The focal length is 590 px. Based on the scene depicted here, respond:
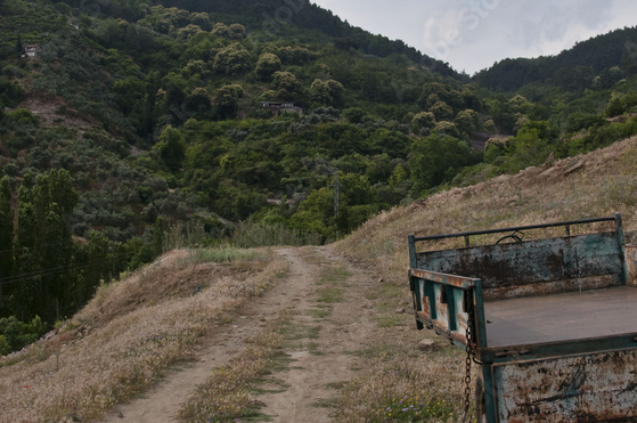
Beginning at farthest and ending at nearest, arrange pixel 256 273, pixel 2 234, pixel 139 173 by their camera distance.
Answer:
pixel 139 173 > pixel 2 234 > pixel 256 273

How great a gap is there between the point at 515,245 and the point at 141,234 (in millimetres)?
50428

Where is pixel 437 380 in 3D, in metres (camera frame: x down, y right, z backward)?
(2.00, 1.41, -6.88)

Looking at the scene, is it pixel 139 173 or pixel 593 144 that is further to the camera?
pixel 139 173

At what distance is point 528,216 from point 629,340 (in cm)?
1639

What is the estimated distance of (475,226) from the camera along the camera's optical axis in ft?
70.1

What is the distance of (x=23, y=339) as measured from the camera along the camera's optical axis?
2950 centimetres

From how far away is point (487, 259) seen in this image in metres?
6.90

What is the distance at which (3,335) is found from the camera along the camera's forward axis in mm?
28753

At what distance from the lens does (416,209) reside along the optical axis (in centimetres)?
3174

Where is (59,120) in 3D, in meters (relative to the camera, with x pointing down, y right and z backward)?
(-12.01, -33.78, -82.16)

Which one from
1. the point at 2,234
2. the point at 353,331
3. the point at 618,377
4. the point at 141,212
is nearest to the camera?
the point at 618,377

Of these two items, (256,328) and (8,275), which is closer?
(256,328)

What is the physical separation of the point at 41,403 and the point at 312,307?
7903 mm

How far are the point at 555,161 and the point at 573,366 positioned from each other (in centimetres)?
2859

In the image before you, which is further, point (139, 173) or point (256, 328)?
point (139, 173)

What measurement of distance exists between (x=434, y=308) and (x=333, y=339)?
592 centimetres

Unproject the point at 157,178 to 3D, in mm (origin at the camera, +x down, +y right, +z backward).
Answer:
(-3564, -17189, -66459)

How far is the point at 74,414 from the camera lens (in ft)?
23.2

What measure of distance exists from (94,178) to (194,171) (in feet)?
53.6

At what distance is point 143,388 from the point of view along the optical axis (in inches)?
327

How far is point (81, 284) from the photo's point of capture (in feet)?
131

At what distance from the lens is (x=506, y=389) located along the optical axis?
3.51 meters
